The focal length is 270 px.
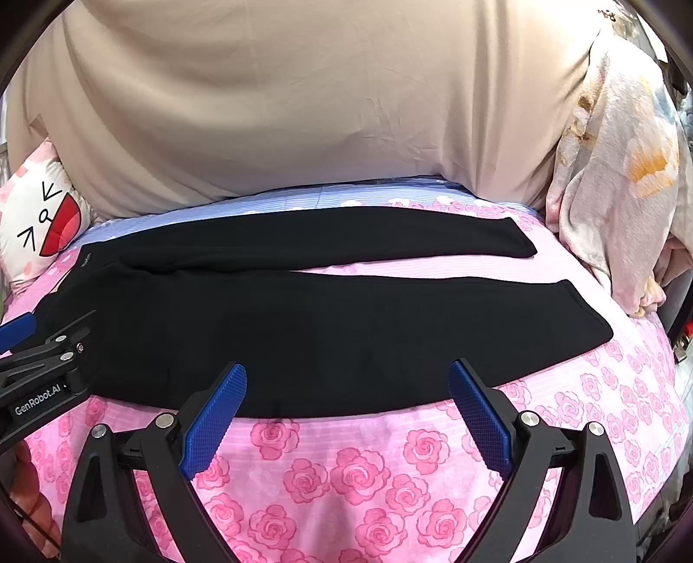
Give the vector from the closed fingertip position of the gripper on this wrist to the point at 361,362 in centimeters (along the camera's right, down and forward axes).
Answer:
(0.9, 1.5, 6.2)

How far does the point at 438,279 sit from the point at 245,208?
39.0 centimetres

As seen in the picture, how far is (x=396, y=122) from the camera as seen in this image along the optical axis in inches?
16.84

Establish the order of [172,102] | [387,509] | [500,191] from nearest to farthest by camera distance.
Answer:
1. [387,509]
2. [172,102]
3. [500,191]

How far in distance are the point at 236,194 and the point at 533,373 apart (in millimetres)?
620

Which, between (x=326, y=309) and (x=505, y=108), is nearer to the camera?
(x=326, y=309)

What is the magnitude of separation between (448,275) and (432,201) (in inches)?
10.83

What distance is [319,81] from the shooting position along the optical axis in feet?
1.19

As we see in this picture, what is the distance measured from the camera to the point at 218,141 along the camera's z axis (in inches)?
17.20

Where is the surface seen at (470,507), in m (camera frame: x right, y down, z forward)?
(0.072, 0.127, 0.107)

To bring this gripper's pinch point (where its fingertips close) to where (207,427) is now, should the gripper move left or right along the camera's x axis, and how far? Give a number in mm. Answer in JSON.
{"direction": "left", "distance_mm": 48}

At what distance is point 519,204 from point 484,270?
0.38m

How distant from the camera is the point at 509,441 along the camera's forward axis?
6.1 centimetres

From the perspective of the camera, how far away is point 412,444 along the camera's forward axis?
0.481 feet

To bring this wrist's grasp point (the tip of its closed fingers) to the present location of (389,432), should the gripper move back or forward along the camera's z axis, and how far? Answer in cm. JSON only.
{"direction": "forward", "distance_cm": 2.4}

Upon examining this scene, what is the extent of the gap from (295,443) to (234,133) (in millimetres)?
521

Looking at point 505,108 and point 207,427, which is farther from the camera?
point 505,108

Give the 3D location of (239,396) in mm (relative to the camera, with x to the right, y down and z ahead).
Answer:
(-47, 45, 103)

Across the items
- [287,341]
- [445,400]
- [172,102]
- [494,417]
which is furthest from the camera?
[172,102]

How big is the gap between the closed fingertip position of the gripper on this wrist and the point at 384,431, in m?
0.06

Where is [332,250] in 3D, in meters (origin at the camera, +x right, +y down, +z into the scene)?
(-0.016, -0.045, 0.295)

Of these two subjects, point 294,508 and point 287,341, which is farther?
point 287,341

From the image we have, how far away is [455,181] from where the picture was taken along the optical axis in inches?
21.07

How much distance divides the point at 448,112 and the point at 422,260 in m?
0.36

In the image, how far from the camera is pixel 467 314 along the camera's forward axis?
22.8 cm

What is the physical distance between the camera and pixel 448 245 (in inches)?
12.26

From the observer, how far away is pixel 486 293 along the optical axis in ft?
0.82
